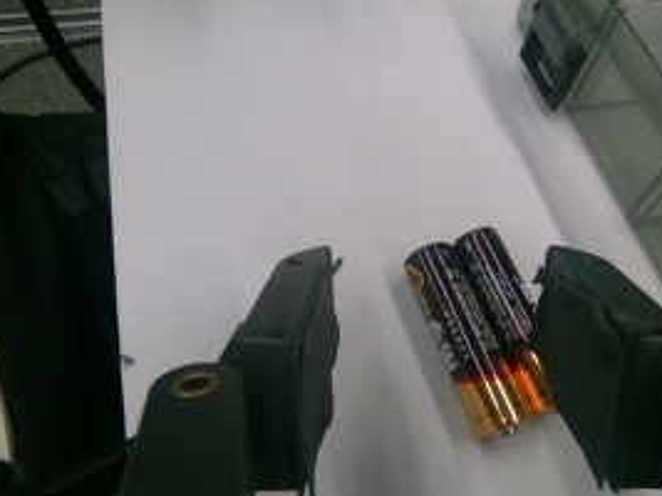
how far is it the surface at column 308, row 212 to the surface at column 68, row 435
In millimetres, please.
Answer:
115 millimeters
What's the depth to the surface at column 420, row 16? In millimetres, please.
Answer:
205 millimeters
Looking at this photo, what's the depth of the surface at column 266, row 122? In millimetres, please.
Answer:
176 millimeters
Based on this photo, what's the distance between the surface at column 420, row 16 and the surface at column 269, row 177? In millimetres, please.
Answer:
95 millimeters
